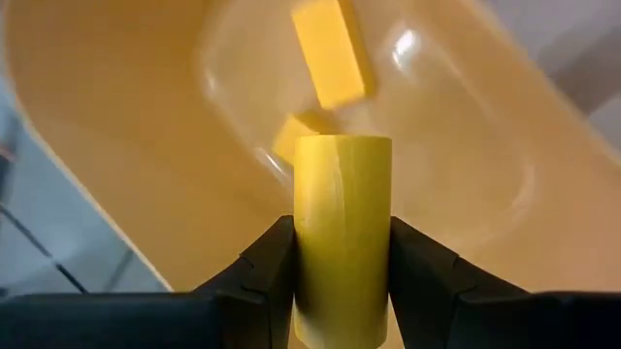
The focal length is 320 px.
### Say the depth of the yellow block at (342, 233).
84 mm

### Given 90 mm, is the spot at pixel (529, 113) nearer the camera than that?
no

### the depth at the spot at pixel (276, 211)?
234 mm

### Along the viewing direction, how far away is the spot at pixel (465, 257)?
221 mm

